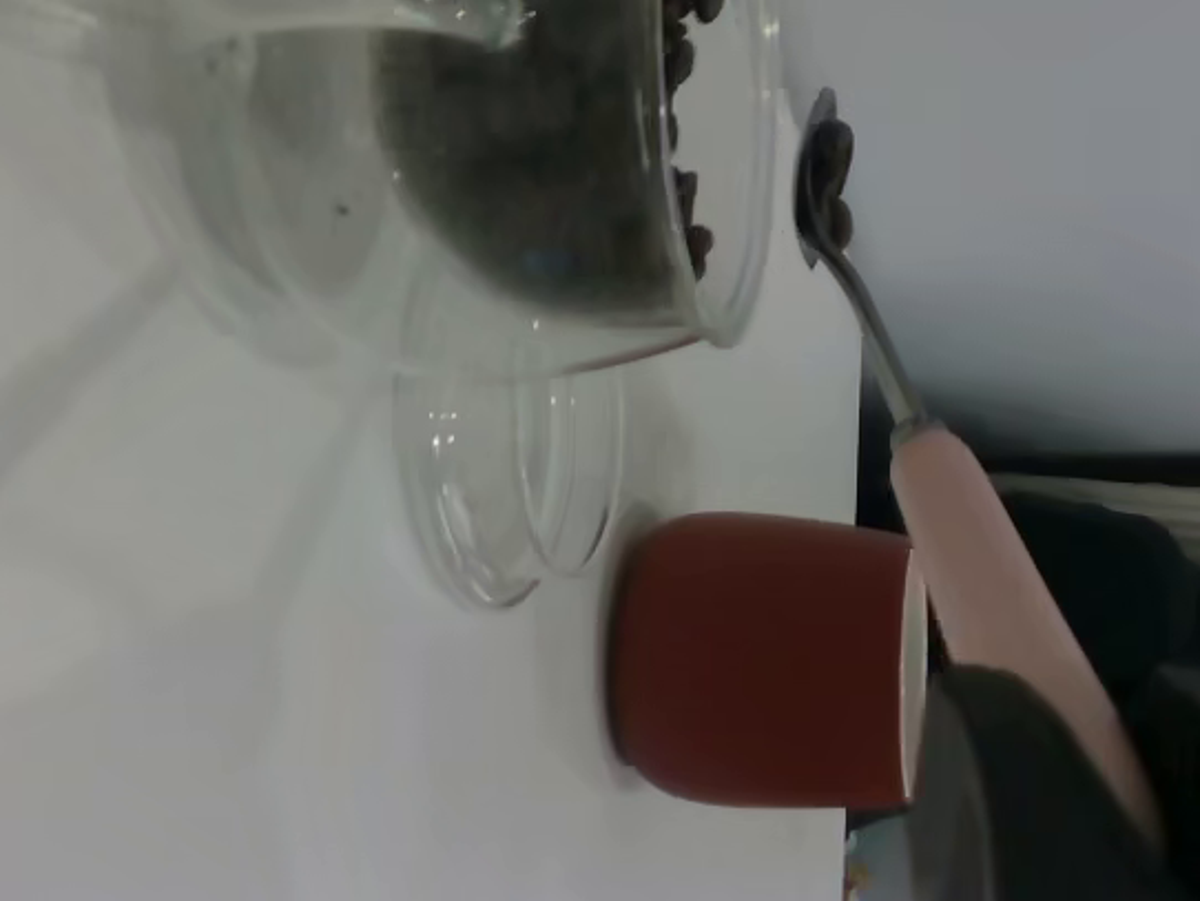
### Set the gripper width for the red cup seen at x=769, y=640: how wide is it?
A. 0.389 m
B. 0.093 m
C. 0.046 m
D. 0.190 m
B. 0.093 m

